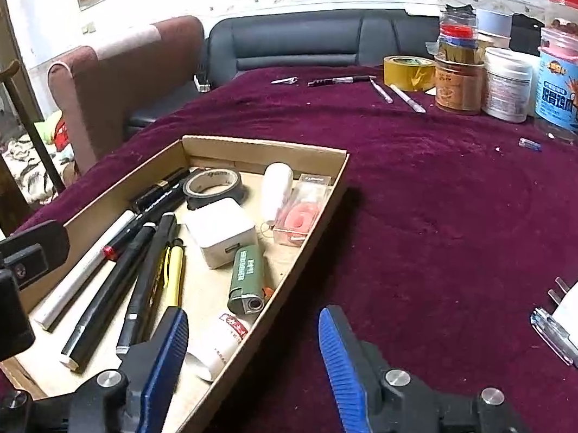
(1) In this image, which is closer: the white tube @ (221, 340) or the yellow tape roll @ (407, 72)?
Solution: The white tube.
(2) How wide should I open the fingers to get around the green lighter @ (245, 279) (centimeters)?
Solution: I'd say 2.0 centimeters.
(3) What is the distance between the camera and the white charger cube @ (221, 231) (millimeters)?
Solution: Looks like 244 millimeters.
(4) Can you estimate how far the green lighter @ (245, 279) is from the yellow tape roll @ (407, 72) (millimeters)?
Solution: 516 millimeters
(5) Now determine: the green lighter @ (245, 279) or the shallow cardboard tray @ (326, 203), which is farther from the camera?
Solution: The farther one is the shallow cardboard tray.
